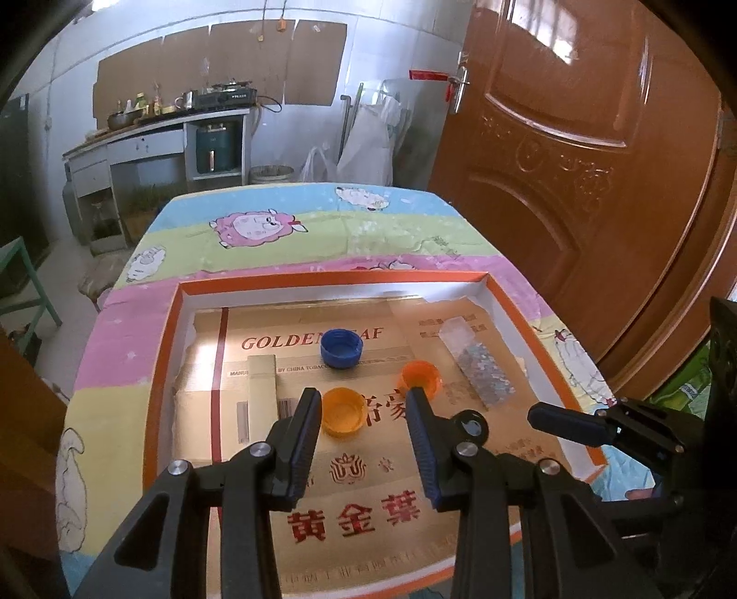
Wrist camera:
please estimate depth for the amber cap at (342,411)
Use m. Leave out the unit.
0.170
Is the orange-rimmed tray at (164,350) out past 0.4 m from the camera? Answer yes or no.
No
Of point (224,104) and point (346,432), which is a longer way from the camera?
point (224,104)
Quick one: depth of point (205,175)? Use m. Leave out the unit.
1.228
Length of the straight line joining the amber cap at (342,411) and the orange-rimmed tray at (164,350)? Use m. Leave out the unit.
0.129
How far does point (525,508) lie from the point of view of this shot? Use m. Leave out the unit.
0.061
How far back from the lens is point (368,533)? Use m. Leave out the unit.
0.127
